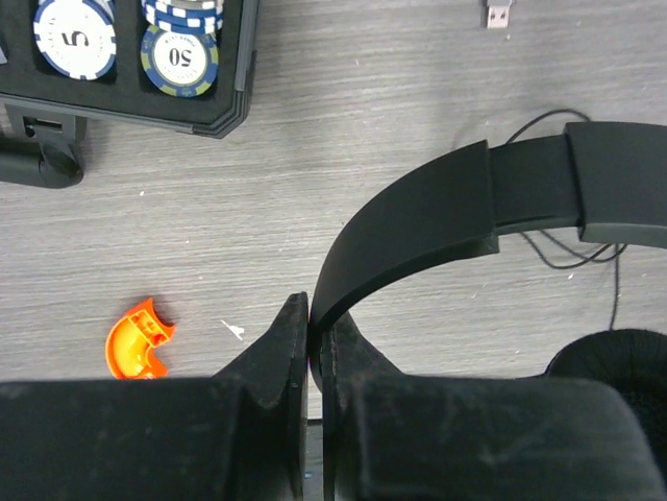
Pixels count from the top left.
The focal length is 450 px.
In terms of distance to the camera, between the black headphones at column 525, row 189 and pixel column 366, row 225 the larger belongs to pixel column 366, row 225.
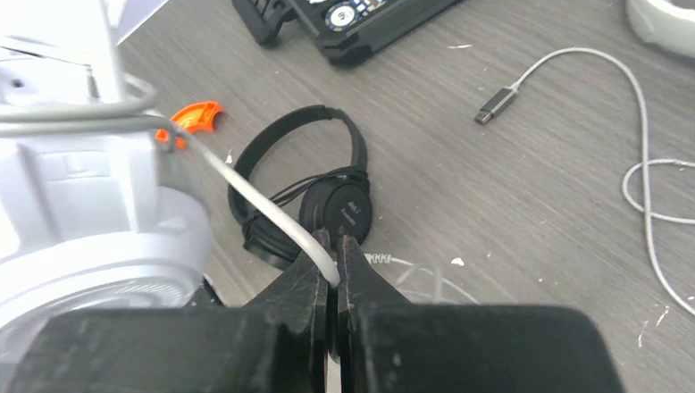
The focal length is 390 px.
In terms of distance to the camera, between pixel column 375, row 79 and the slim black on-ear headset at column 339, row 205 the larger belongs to pixel column 375, row 79.
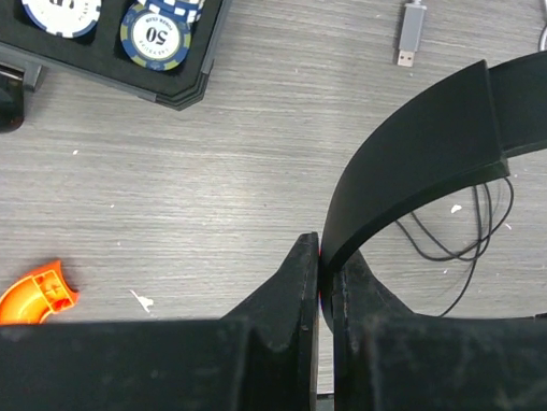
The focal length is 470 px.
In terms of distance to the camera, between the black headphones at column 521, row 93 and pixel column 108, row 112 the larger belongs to pixel column 108, row 112.
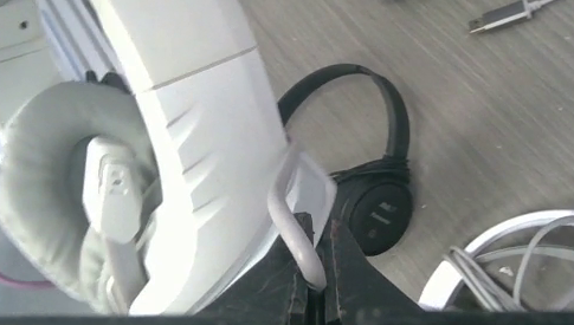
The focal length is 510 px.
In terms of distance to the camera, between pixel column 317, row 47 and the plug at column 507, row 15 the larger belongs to pixel column 317, row 47.
